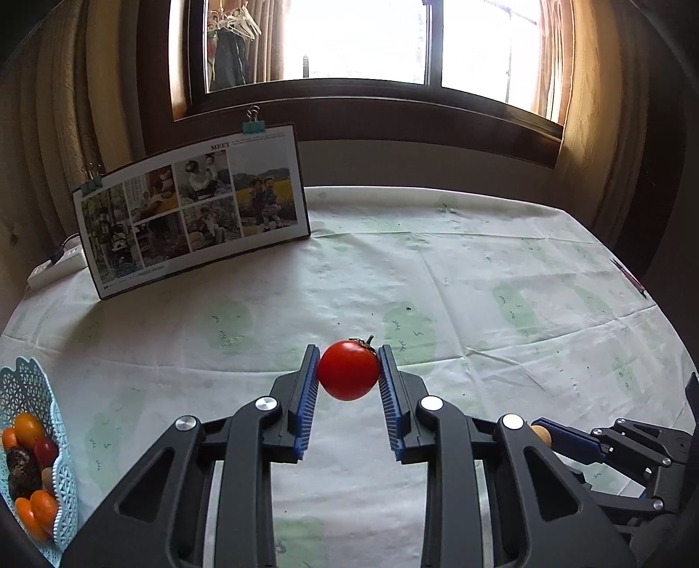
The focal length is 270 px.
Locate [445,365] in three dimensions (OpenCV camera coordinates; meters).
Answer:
(0.076, 0.060, 0.191)

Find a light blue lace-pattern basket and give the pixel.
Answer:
(39, 494)

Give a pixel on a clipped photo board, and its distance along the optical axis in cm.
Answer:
[192,210], 25.9 cm

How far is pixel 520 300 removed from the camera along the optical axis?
0.806 ft

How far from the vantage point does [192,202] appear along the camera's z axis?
0.26m

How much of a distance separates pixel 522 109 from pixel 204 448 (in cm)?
108.0

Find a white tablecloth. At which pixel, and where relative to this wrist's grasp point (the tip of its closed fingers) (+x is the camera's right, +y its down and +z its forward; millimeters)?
(437,284), offset (92, -37, 132)

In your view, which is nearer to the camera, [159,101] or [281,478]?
[281,478]

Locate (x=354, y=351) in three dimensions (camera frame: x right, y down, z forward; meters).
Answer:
(0.003, 0.027, 0.110)

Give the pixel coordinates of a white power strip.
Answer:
(53, 269)

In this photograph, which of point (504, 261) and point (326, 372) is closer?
point (326, 372)

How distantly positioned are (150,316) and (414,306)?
26.3 centimetres

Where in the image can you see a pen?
(629, 278)

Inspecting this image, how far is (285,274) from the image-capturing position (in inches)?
10.72

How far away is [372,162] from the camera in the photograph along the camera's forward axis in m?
0.63

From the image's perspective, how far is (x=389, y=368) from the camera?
102 mm

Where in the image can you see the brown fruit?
[542,436]

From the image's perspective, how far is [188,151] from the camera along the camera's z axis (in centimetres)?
23.2

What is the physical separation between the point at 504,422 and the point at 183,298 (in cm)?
28.3

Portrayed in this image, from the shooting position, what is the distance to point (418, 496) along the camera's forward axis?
4.65 inches

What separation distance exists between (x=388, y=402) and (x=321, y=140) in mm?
659

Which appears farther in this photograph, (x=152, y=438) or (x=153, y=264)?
(x=153, y=264)

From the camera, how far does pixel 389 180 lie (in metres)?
0.66
